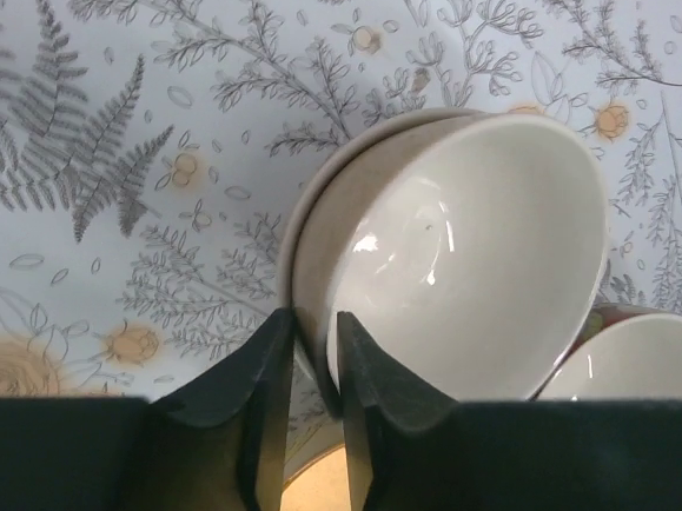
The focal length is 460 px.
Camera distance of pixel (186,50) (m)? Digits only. 0.182
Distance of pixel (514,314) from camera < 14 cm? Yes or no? no
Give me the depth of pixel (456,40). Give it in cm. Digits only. 21.4
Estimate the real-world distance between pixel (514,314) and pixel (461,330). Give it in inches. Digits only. 0.9
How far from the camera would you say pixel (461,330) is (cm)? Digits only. 19.5
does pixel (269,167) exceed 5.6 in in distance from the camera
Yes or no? yes
